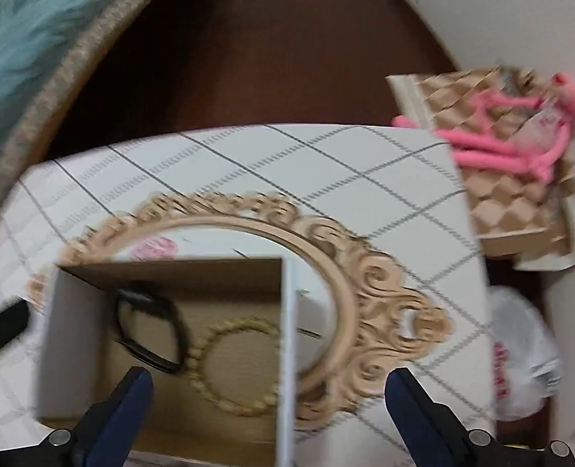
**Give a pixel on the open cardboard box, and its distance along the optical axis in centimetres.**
(289, 362), 15.1 centimeters

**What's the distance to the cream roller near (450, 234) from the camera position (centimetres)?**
no cream roller in view

